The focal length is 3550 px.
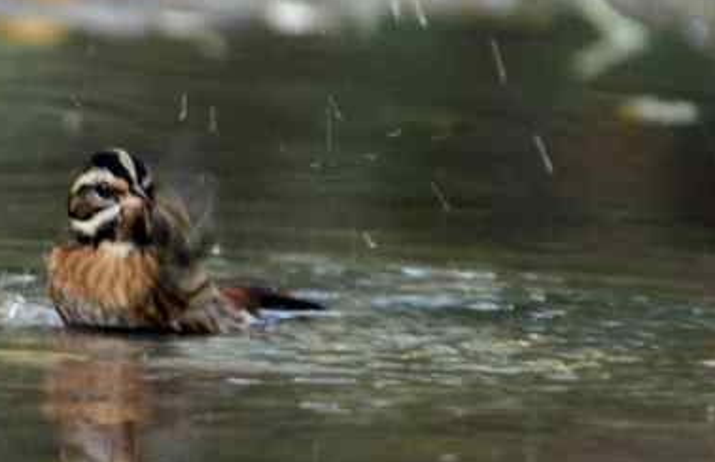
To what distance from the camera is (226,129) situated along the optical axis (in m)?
12.0

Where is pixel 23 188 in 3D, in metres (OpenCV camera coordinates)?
(-1.00, -0.13, 10.61)

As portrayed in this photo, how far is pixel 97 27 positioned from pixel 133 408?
25.4 ft

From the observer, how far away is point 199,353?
25.8 ft

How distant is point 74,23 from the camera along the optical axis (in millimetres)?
14762

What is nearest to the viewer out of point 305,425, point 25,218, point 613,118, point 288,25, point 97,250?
point 305,425

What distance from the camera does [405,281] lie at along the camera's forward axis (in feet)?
29.6

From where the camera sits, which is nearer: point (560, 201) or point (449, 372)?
point (449, 372)

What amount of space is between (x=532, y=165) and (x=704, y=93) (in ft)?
7.71

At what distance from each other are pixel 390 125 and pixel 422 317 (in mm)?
3828

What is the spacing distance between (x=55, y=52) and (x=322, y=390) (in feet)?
21.9

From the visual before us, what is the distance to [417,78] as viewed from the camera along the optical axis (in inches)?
538

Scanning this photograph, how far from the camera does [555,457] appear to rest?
22.0ft

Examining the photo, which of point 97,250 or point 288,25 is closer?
point 97,250

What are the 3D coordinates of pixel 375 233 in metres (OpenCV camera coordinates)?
(0.05, 0.01, 9.91)

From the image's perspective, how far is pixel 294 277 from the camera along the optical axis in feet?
29.8

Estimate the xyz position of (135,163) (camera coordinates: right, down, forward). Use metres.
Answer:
(-0.52, -0.16, 8.23)

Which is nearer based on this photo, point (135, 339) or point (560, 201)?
point (135, 339)

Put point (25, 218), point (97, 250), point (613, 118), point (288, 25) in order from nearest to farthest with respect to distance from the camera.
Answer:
point (97, 250)
point (25, 218)
point (613, 118)
point (288, 25)

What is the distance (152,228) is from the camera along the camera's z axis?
823cm

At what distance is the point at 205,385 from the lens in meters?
7.38

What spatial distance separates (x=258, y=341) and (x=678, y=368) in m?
0.95

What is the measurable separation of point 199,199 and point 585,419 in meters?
1.75
